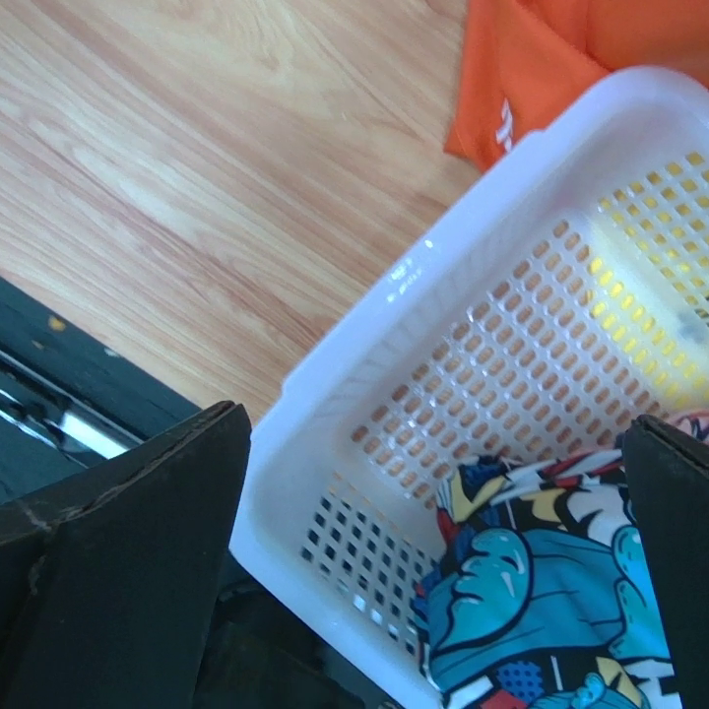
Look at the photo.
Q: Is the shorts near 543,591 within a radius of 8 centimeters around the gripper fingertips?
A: nope
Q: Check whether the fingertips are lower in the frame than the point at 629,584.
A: Nope.
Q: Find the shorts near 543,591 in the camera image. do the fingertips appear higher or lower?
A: In the camera image, the fingertips appear higher than the shorts near 543,591.
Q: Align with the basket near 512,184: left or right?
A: Right, judging by the image.
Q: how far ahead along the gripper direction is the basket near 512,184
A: That'd be 12.2 centimeters.
